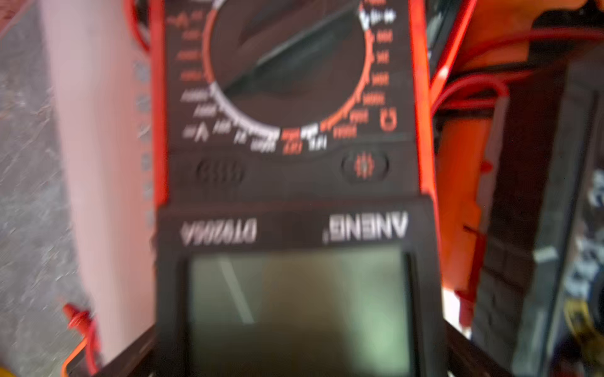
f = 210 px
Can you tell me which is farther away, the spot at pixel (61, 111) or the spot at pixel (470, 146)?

The spot at pixel (61, 111)

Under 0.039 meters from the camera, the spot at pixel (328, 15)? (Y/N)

N

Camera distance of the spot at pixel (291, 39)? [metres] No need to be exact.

Approx. 0.06 meters

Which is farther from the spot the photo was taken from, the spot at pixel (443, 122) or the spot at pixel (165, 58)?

The spot at pixel (443, 122)

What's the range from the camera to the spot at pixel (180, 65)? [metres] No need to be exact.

Approx. 0.06 meters

